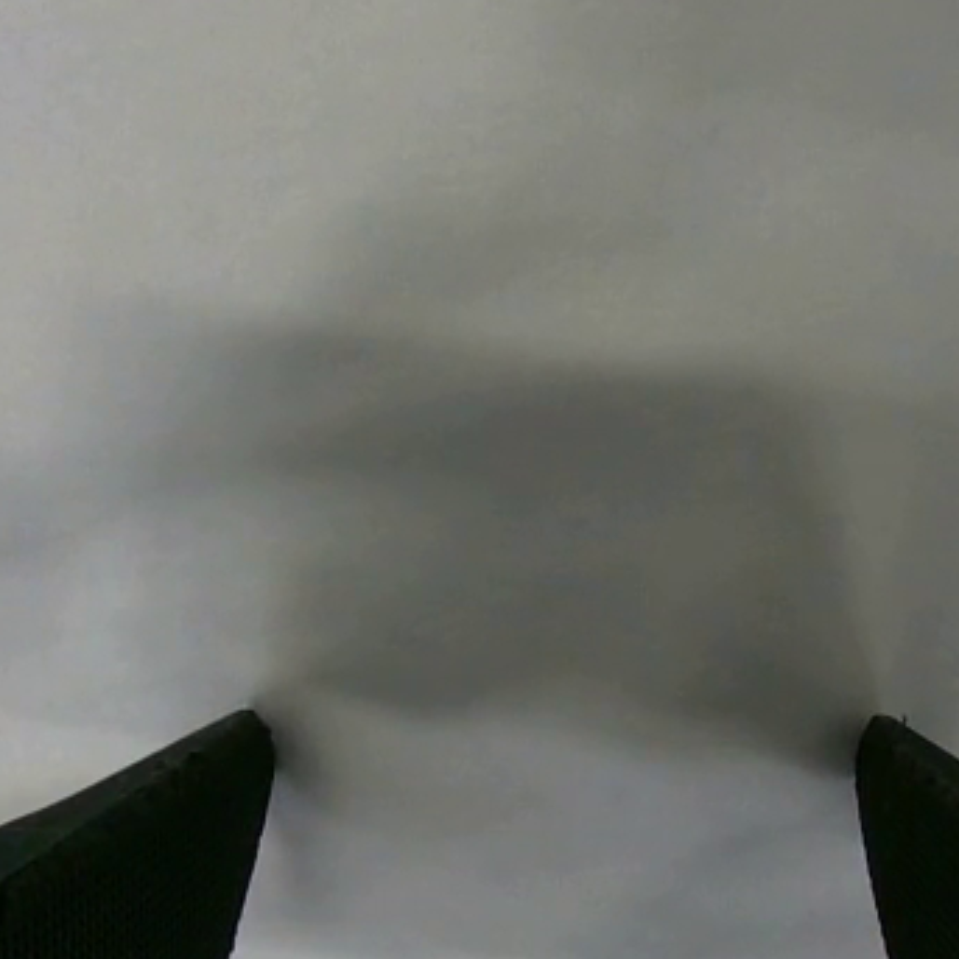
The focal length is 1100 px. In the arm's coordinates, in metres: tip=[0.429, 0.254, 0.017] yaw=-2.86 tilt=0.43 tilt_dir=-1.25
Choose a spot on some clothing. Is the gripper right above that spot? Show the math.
Clothing: pixel (580, 216)
Where the gripper would land: (560, 739)
Offset right in the picture ≈ 0.004 m
Offset up in the picture ≈ 0.068 m
Picture right, in the arm's axes = (cos(yaw), sin(yaw)) = (cos(-2.86), sin(-2.86)) = (-0.961, -0.278)
Picture up, in the arm's axes = (-sin(yaw), cos(yaw)) = (0.278, -0.961)
Move = offset right × picture right + offset up × picture up = 0.004 × (-0.961, -0.278) + 0.068 × (0.278, -0.961) = (0.015, -0.066) m
Goal = tip + move = (0.429, 0.254) + (0.015, -0.066) = (0.444, 0.188) m
Length of the move = √(0.015² + (-0.066)²) = 0.068 m
Lined up (within 0.02 m)? 0.068 ≥ 0.02, so no
